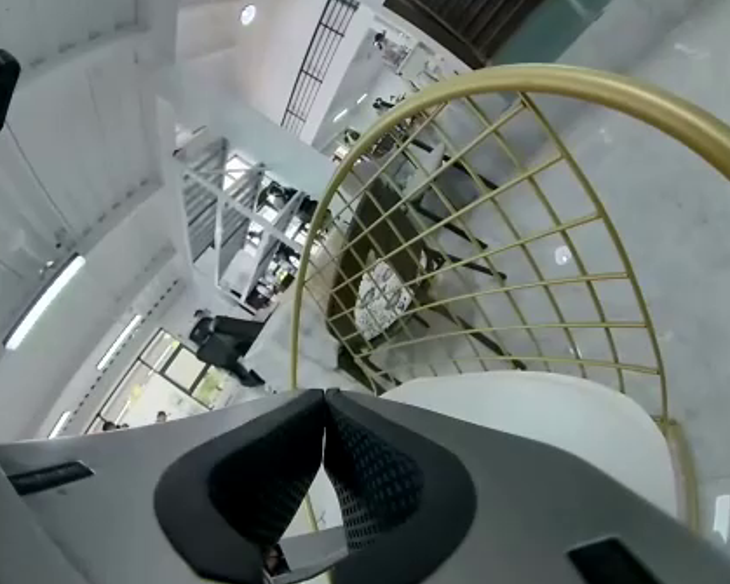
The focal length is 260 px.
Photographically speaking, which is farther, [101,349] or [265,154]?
[101,349]

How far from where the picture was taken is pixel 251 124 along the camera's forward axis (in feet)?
4.768

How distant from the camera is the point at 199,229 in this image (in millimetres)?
2303

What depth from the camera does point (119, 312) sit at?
2.967m

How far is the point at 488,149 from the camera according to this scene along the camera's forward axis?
51.68 inches

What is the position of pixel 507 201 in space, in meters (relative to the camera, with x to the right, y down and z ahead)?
(0.705, -0.420, 1.174)

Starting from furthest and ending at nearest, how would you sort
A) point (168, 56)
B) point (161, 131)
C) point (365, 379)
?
point (161, 131), point (168, 56), point (365, 379)

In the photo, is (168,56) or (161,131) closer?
(168,56)

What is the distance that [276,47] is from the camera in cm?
466.1

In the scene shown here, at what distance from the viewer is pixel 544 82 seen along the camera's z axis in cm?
7.1

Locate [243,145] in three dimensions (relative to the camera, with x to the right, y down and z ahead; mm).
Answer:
(-835, -1011, 1524)

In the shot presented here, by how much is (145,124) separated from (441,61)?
2977mm

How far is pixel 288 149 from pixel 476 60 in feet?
7.014

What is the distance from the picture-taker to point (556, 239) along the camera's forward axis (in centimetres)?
81.6

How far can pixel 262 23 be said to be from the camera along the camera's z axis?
4092 mm

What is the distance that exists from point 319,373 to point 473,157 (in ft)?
4.611

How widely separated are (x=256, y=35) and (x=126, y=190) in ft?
19.133

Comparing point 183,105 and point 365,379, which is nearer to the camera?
point 365,379

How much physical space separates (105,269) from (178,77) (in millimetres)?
2590

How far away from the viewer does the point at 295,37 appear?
442.8 centimetres

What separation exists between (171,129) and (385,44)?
368.1 cm

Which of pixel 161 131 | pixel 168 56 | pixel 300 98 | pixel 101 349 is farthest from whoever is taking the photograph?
pixel 300 98

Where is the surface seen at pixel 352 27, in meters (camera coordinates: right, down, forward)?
(-0.072, -5.843, 4.155)
